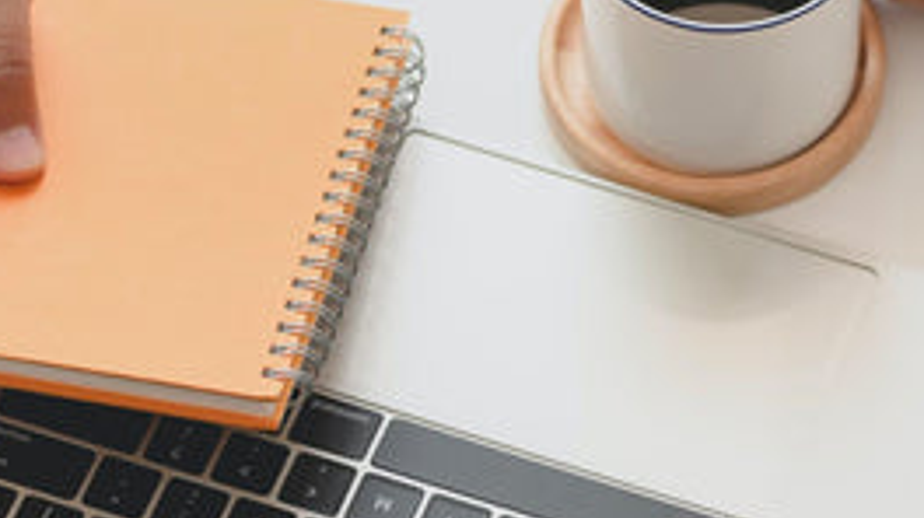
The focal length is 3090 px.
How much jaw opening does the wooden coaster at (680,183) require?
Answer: 3.5 inches.
